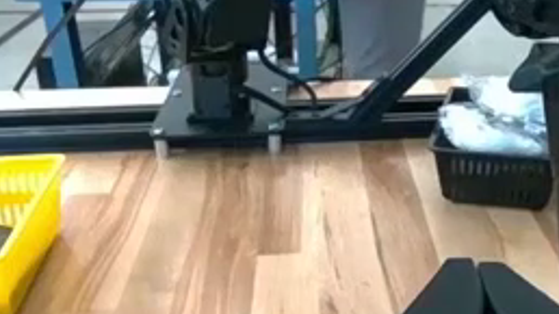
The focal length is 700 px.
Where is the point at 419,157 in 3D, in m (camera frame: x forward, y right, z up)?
(0.668, 0.136, 0.000)

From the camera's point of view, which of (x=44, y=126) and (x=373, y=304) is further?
(x=44, y=126)

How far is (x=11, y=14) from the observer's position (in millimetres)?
4652

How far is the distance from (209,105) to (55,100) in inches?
8.81

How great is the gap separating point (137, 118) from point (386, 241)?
0.34 m

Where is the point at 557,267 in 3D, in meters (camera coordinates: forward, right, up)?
(0.480, 0.201, -0.080)

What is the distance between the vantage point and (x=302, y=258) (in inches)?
20.59

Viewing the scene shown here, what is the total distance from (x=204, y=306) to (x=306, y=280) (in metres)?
0.07

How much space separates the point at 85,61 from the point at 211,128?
126.0 cm

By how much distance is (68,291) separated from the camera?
1.672 ft

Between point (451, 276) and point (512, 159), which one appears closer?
point (451, 276)

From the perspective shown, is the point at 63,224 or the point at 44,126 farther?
the point at 44,126

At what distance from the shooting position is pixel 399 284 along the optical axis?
47.9 cm

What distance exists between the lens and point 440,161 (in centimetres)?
56.6

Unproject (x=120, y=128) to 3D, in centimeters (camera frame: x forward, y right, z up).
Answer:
(73.3, -15.1, 2.7)

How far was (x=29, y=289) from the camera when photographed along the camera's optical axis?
1.695 feet

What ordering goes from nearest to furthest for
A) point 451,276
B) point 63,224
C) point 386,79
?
point 451,276 < point 63,224 < point 386,79

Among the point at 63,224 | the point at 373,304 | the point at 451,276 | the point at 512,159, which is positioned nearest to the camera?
the point at 451,276

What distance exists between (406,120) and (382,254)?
22.9 centimetres

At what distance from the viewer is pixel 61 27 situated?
5.773ft

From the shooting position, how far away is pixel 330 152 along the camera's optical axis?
693mm

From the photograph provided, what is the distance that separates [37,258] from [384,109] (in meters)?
0.35

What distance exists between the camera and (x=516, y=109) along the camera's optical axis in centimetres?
56.4
